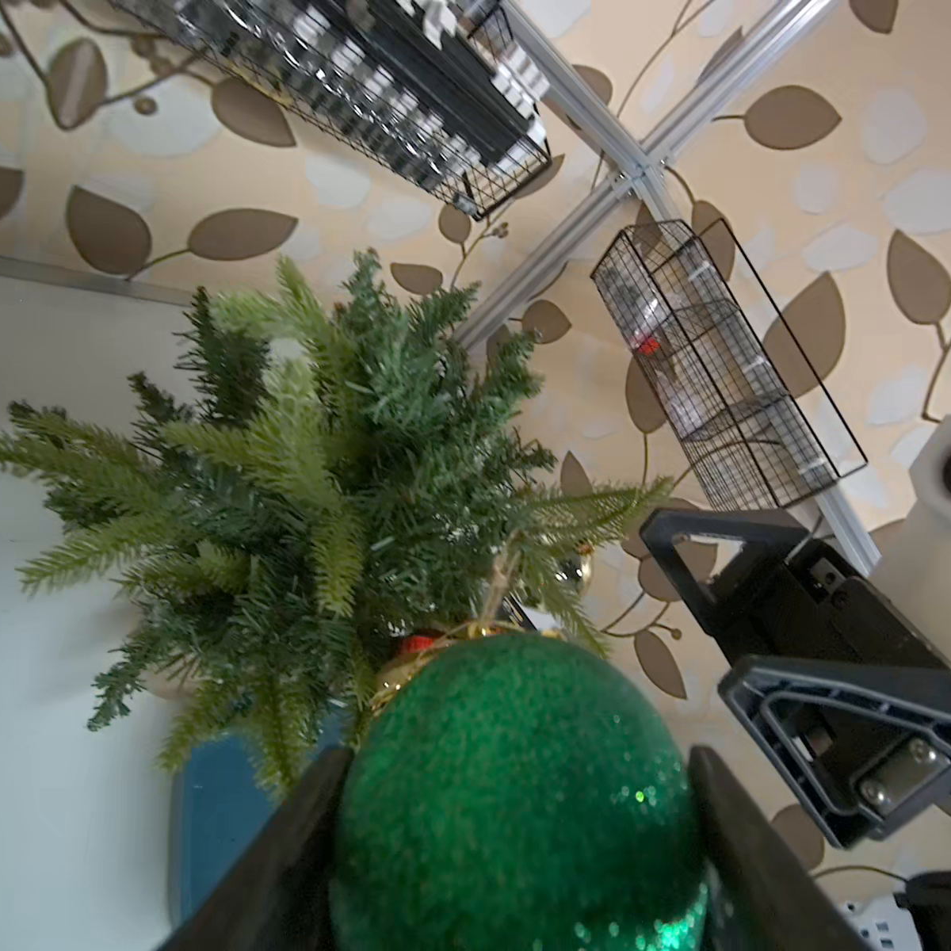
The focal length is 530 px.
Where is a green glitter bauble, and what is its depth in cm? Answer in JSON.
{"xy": [518, 837], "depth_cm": 6.4}
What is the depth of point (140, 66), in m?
0.413
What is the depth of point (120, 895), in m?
0.348
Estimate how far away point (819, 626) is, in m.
0.232
